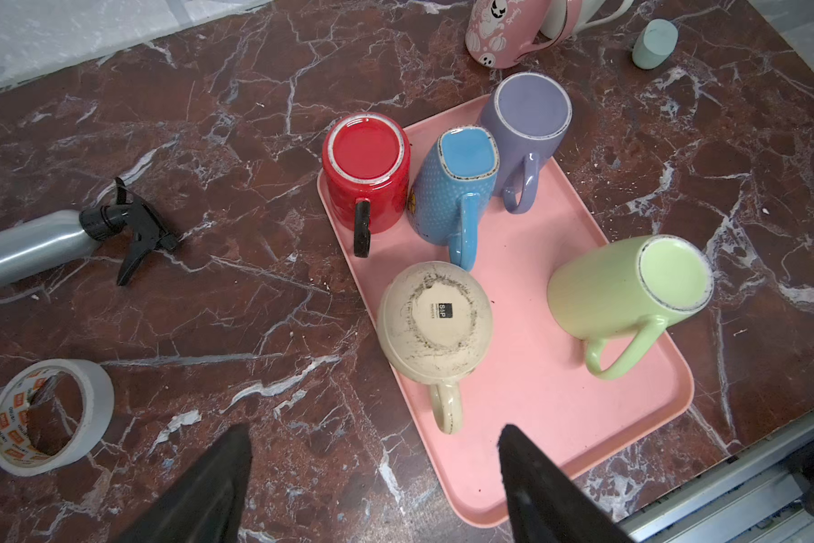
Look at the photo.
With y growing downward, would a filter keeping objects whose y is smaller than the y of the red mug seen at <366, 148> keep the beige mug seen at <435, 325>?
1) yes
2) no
2
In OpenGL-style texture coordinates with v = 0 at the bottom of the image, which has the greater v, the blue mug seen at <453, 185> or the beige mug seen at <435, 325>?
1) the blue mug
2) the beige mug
1
